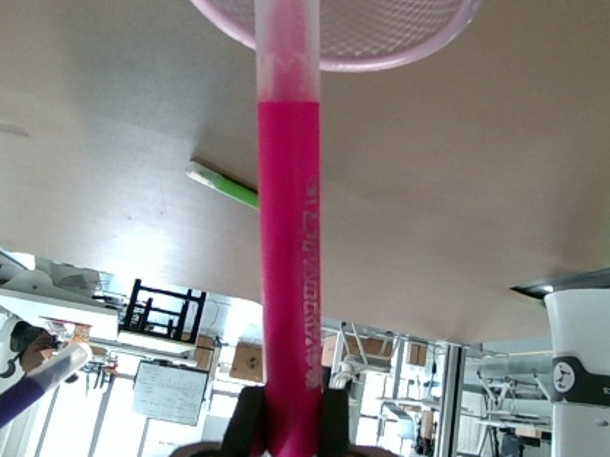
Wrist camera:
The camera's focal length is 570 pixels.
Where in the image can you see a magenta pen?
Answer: (285, 231)
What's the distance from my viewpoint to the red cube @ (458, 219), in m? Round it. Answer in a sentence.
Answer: There isn't a red cube in this view.
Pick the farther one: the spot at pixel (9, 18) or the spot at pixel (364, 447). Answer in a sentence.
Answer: Comparing the spot at pixel (9, 18) with the spot at pixel (364, 447), the object at greater depth is the spot at pixel (9, 18).
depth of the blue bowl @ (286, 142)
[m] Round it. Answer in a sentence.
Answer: This photo doesn't show any blue bowl.
